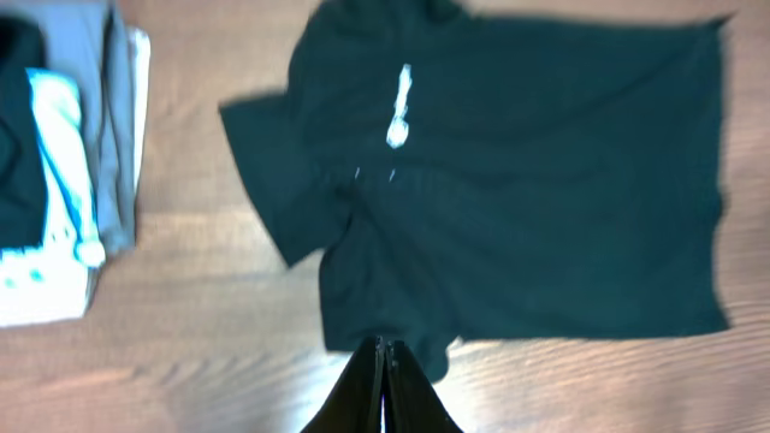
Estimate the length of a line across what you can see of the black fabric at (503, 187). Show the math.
Real size ≈ 60.2 cm
Edges: (248, 192), (716, 184)
Apparent size = √((716 - 248)² + (192 - 184)²) = 468 px
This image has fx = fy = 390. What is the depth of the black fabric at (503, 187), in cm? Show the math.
Distance from the camera = focal length · real size / apparent size = 390 · 60.2 / 468 = 50.2 cm
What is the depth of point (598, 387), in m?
0.484
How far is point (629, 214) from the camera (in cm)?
49.7
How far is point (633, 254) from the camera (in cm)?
49.4
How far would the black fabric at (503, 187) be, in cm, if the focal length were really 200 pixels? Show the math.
Distance from the camera = focal length · real size / apparent size = 200 · 60.2 / 468 = 25.7 cm
